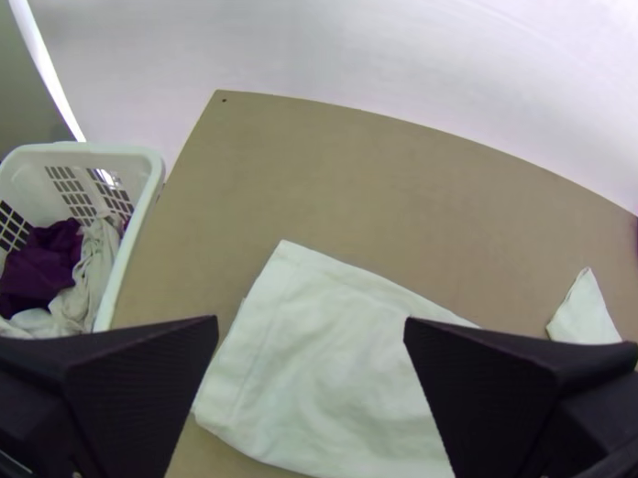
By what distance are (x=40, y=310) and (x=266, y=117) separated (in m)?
0.531

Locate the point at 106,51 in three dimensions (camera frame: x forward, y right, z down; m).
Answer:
(0.395, -0.374, -0.338)

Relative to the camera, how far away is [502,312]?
1.082 ft

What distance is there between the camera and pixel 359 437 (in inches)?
9.47

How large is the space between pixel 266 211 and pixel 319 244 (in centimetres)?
7.1

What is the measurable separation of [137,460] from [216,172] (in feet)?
1.181

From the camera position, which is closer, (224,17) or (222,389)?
(222,389)

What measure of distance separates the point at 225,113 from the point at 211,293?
0.883 ft

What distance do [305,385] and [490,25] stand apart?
0.491 meters

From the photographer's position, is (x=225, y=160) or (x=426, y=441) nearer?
(x=426, y=441)

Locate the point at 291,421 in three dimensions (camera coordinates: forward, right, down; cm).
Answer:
(24.1, -2.3, 15.9)

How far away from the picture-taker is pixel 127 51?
15.81 inches

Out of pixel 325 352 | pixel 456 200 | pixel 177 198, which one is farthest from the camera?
pixel 456 200

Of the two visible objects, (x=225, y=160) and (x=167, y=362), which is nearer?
(x=167, y=362)

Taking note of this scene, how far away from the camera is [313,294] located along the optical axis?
0.963 feet

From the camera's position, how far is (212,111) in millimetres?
424

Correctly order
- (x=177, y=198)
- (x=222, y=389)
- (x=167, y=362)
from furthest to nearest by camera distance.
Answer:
1. (x=177, y=198)
2. (x=222, y=389)
3. (x=167, y=362)

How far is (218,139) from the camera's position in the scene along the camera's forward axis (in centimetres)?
39.9

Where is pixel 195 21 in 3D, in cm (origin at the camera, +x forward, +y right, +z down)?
(36.3, -18.0, -32.6)

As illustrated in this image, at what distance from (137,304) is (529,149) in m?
0.658

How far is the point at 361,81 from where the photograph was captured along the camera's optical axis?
444mm

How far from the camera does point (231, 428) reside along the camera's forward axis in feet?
0.747

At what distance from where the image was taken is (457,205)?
1.283 ft
